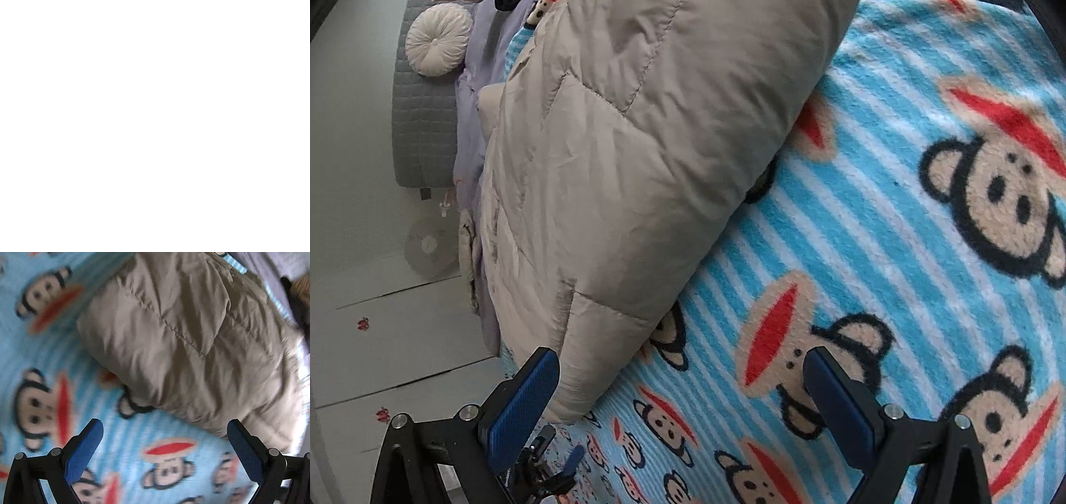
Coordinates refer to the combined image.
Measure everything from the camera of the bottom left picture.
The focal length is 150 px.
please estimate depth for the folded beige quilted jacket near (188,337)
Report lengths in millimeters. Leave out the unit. 143
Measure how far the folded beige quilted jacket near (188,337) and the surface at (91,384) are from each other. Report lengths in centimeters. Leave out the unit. 11.1
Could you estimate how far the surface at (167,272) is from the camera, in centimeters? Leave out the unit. 13.8
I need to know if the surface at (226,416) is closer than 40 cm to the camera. Yes.
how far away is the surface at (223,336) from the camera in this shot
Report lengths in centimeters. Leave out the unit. 15.7
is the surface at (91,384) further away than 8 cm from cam Yes.
